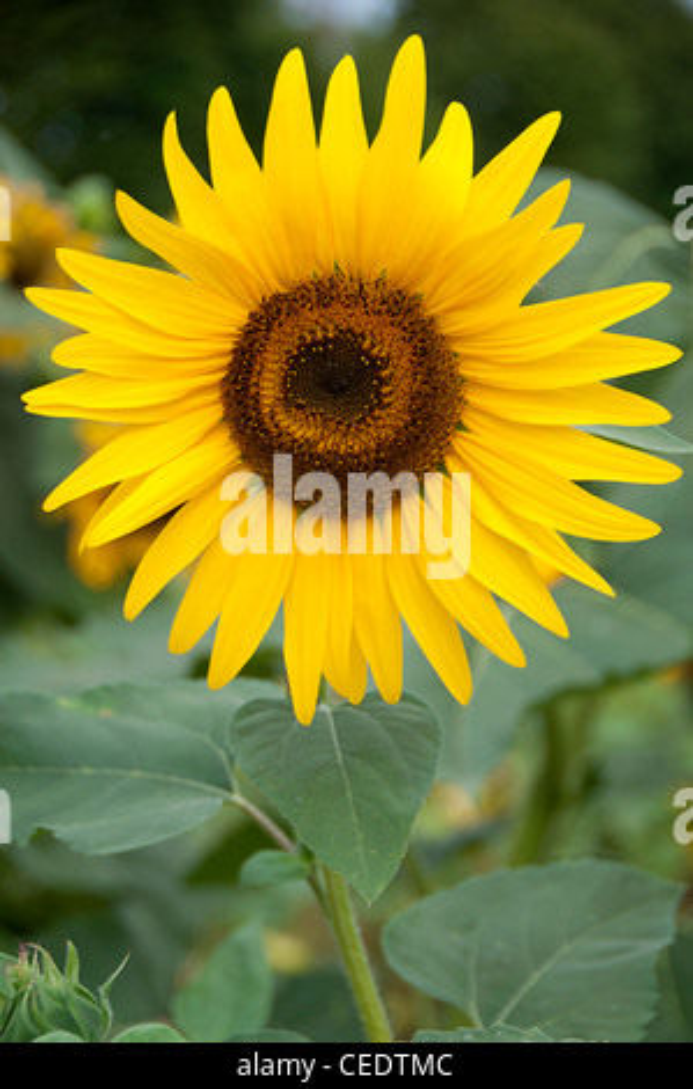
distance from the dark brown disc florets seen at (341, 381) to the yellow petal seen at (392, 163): 3.0 in
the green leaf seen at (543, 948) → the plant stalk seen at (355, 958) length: 3.2 in
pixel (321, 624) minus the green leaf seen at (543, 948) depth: -3.5 in
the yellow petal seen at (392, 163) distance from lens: 17.7 in
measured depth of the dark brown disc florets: 20.0 in
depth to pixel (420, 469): 19.5 in
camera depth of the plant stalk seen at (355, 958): 19.8 in
